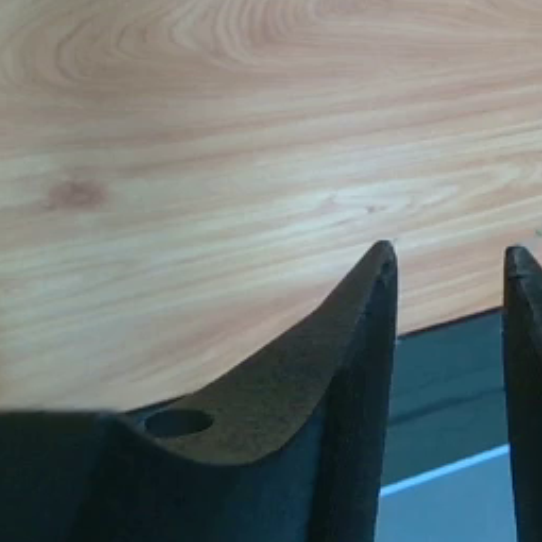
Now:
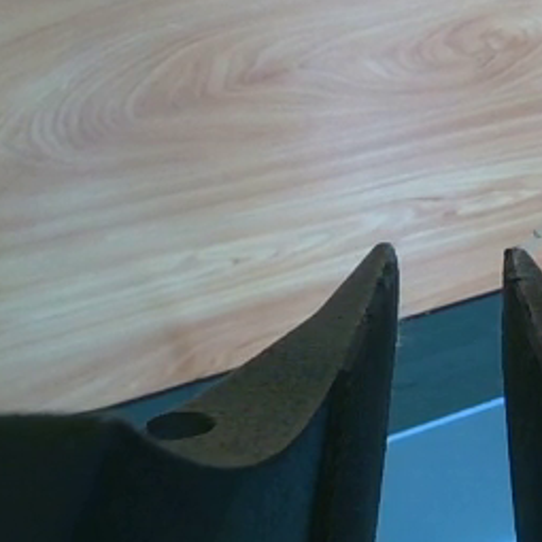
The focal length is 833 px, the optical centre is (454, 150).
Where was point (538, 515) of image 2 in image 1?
on the gripper
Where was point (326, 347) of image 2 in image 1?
on the gripper
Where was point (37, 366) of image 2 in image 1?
[155, 324]
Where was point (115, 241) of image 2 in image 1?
[264, 169]
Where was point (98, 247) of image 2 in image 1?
[247, 175]
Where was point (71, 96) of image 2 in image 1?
out of view
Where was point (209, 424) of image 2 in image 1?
on the gripper
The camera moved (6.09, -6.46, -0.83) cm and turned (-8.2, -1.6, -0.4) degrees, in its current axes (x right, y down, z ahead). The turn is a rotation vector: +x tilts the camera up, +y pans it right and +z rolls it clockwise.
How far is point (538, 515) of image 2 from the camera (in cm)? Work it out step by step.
Match in image 1: it moves with the camera, so can't triangulate
Depth by eye ~ 8.3 cm
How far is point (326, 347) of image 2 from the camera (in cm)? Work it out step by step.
Match in image 1: it moves with the camera, so can't triangulate
Depth by eye ~ 9.6 cm
